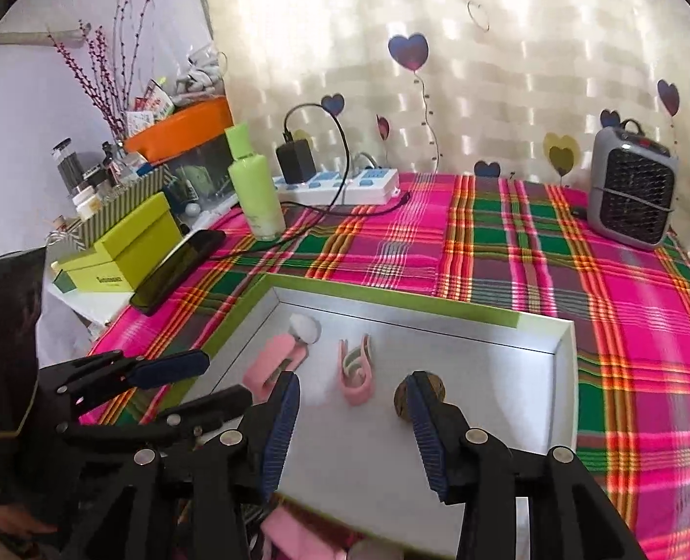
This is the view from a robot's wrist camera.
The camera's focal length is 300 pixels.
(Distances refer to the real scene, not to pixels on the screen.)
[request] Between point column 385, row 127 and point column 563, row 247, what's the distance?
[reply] ~35.1 cm
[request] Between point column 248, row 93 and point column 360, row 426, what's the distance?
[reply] ~59.5 cm
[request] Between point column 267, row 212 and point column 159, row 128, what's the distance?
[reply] ~33.2 cm
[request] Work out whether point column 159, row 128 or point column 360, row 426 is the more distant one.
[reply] point column 159, row 128
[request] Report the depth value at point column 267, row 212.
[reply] ~36.0 cm
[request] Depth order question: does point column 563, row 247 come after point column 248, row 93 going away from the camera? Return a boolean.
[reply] false
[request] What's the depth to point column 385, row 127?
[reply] ~47.1 cm
